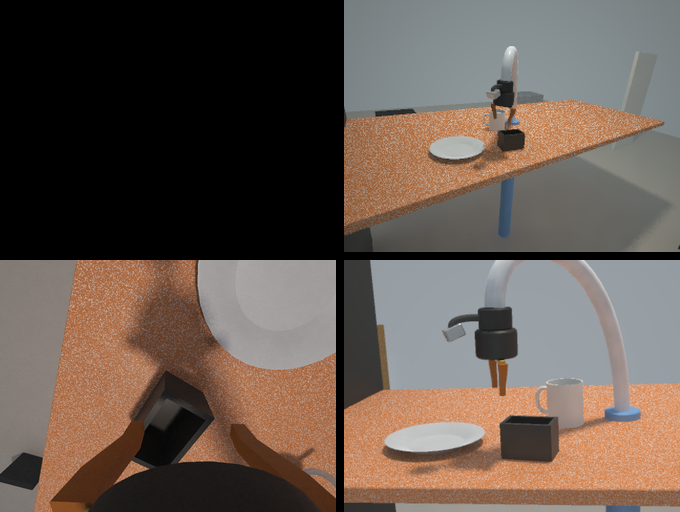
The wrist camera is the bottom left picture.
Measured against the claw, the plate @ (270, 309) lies right.
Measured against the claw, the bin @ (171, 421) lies left.
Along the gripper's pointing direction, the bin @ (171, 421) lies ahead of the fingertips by 13.0 centimeters.
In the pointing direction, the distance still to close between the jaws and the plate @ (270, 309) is 13.4 centimeters.
